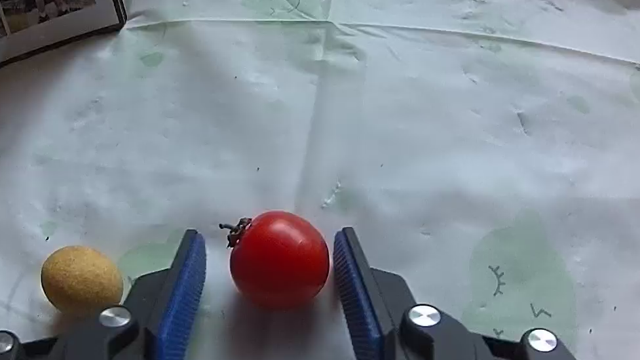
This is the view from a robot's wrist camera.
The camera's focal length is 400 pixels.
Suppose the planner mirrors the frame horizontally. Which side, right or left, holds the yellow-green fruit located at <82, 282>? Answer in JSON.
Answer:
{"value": "right"}
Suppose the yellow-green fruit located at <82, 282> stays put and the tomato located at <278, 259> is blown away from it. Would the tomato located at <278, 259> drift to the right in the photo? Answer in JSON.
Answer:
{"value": "yes"}
